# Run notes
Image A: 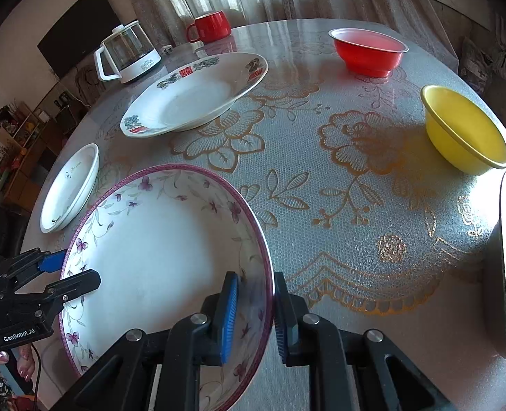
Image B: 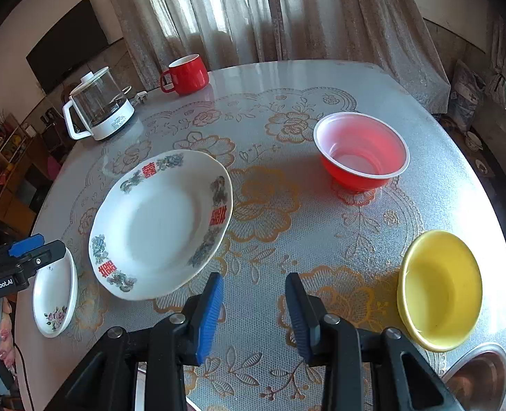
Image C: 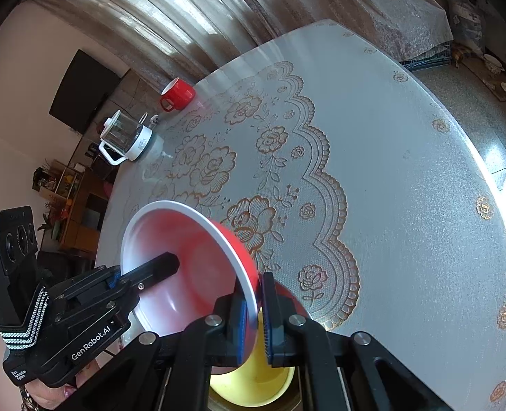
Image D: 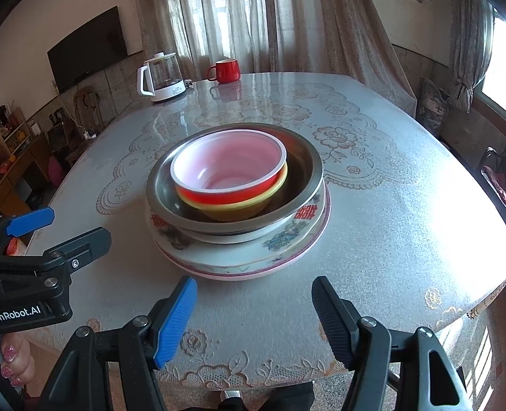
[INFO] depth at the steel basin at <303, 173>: 21 centimeters
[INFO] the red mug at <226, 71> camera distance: 66 centimeters
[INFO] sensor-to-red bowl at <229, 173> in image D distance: 25 centimeters
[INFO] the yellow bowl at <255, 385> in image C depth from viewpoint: 17 centimeters
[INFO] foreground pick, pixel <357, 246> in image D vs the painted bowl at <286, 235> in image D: The painted bowl at <286, 235> in image D
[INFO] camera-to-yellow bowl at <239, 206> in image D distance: 17 centimeters
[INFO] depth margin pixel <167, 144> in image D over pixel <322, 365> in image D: 26 centimeters
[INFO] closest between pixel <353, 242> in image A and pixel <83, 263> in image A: Pixel <353, 242> in image A
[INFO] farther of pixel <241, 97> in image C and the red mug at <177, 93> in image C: The red mug at <177, 93> in image C
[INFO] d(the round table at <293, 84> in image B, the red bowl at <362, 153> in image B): 25 centimeters
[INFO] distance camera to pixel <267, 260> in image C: 25 centimeters
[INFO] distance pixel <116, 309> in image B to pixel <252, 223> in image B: 20 centimeters
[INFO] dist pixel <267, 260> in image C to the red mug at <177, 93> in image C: 59 centimeters
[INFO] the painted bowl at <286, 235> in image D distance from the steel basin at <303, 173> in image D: 7 centimeters
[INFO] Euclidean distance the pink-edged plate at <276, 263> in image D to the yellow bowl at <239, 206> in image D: 6 centimeters
